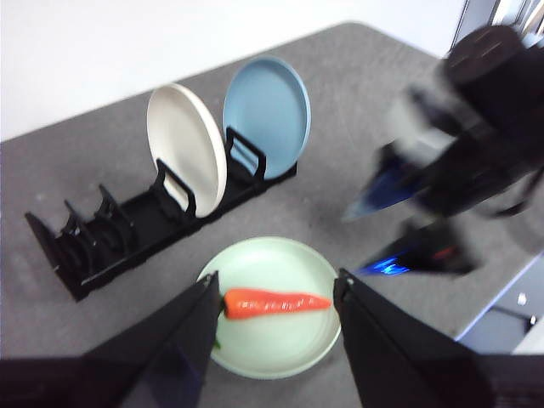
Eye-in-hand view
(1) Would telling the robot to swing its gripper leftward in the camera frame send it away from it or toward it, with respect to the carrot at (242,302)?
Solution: toward it
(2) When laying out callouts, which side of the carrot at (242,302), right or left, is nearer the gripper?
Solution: right
